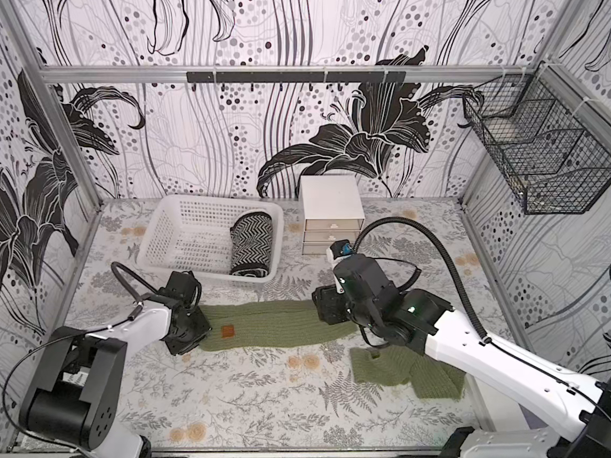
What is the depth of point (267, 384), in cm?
87.1
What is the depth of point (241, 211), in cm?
109.7
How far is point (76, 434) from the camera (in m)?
0.44
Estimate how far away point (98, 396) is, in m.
0.46
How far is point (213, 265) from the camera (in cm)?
107.9
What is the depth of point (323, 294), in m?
0.71
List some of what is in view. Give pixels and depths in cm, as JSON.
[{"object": "white plastic perforated basket", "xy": [182, 236], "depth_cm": 113.3}, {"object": "black white patterned knit scarf", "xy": [252, 231], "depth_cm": 102.9}]
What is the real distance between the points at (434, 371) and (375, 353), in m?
0.13
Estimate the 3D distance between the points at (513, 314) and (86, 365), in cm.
103.4
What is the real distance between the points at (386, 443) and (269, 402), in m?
0.25
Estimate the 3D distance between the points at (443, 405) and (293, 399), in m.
0.32
